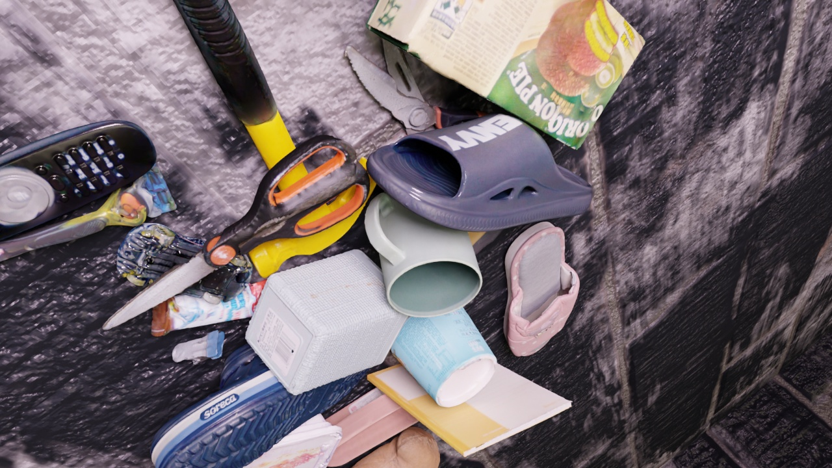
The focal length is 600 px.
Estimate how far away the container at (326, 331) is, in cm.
53.9
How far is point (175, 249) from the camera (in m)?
0.456
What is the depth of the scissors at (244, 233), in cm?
46.3
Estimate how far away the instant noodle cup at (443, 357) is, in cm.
66.3
